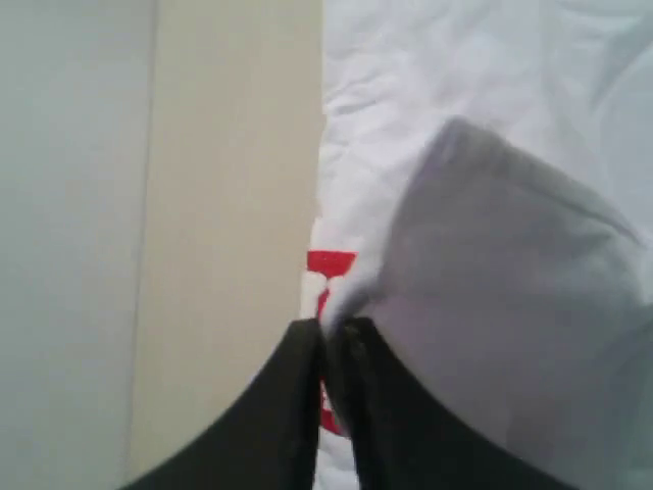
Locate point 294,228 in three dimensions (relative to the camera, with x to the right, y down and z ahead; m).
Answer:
(-0.019, 0.004, 0.323)

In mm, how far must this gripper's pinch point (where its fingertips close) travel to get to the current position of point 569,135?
136

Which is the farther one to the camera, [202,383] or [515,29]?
[202,383]

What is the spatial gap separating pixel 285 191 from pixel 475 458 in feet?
0.905

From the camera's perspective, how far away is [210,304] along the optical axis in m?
0.388

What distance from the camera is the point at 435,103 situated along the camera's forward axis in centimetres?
24.5

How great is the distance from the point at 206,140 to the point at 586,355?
30.5 cm

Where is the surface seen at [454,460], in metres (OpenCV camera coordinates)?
(0.016, 0.030, 0.064)

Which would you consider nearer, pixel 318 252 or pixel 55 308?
pixel 318 252

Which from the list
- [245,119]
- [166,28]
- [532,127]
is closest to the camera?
[532,127]

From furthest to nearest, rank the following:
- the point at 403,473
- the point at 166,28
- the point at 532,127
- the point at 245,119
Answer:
1. the point at 166,28
2. the point at 245,119
3. the point at 532,127
4. the point at 403,473

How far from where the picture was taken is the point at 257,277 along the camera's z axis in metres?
0.348

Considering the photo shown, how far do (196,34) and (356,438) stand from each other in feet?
1.291

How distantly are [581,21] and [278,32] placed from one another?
0.200 m

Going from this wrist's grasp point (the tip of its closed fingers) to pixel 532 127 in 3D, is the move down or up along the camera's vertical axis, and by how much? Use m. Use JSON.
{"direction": "up", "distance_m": 0.070}

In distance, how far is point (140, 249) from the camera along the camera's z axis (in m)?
0.467

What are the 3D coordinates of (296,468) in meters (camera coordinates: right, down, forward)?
(-0.004, 0.031, 0.063)

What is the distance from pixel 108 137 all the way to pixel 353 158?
0.262m

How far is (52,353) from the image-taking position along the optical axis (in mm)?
417

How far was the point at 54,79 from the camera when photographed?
0.403 m

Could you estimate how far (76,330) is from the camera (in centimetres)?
43.0

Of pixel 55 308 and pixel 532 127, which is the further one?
pixel 55 308

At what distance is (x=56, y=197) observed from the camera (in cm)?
41.0

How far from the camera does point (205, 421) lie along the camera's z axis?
1.272ft

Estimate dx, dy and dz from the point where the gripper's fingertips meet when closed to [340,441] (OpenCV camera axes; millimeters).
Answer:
(7, 94, 171)

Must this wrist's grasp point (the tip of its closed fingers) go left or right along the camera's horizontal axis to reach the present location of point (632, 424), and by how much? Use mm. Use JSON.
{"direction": "right", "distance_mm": 109}

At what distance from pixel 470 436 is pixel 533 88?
173 mm
